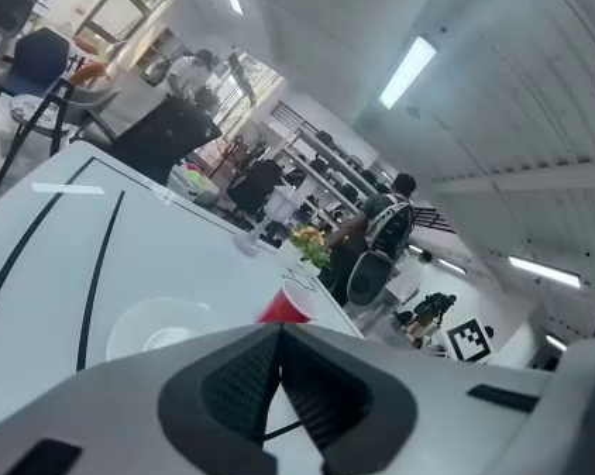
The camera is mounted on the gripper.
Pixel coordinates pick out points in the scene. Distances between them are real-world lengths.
**Please determine how far apart the point at x=120, y=305 and the point at x=425, y=95 are.**
2.98 m.

**distance camera the point at x=120, y=305**
0.16 m.

**Which is nearer to the camera, would you say: the point at x=296, y=48 or the point at x=185, y=106?**
The point at x=185, y=106.

**What's the depth to the point at x=389, y=150?**
3.49 m.

**Judging from the image, how far is the point at x=185, y=106 from the point at x=296, y=48?**
3.09 m.

